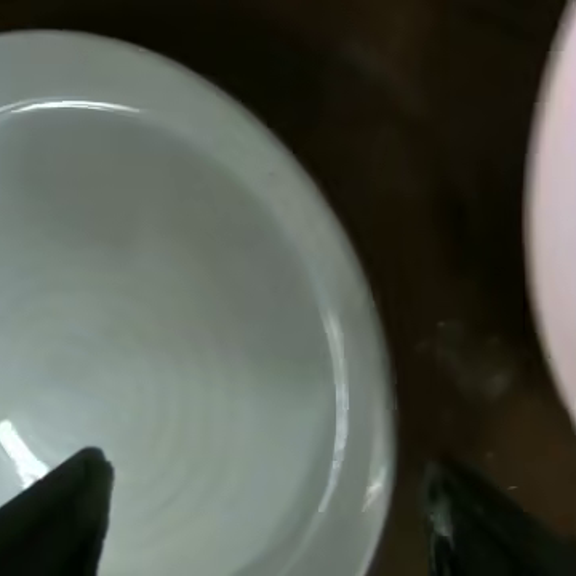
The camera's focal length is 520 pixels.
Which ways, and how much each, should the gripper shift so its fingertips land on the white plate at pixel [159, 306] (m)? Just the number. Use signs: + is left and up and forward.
[0.031, 0.002, 0.064]
